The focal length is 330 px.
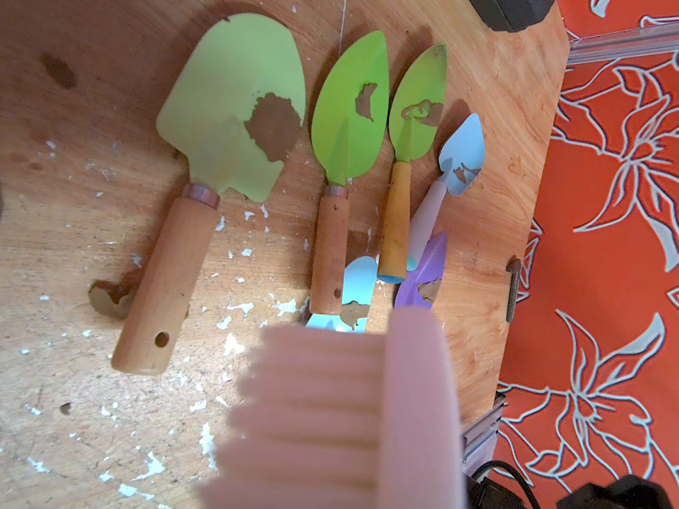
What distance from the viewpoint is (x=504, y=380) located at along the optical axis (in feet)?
2.35

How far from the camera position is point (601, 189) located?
1.989 ft

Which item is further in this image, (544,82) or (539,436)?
(539,436)

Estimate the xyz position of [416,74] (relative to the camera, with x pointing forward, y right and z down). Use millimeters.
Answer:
(287, 70, -151)

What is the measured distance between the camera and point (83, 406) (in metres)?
0.18

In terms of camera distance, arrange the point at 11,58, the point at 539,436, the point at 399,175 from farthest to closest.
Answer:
the point at 539,436
the point at 399,175
the point at 11,58

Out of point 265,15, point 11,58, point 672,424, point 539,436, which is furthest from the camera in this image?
point 539,436

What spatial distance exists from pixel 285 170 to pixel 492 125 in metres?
0.34

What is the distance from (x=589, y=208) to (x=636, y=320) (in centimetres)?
22.0

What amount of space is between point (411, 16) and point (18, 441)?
0.36m

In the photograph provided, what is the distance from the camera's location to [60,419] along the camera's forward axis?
0.580 ft

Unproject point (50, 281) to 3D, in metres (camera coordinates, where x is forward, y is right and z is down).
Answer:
(0.164, -0.125, 0.011)

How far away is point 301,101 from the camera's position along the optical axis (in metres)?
0.23

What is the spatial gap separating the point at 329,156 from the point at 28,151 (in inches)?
6.16

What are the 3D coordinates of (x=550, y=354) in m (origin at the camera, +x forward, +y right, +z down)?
(0.652, 0.451, 0.199)

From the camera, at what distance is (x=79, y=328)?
0.573 ft

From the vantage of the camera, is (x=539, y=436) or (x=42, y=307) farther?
(x=539, y=436)

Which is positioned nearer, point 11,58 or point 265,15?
point 11,58

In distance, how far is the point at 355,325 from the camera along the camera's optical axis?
29.8 centimetres

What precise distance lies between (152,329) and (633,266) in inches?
29.78

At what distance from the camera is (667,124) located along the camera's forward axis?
0.54 metres

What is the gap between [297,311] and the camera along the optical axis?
0.26 meters

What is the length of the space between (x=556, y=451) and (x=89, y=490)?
77.5 centimetres
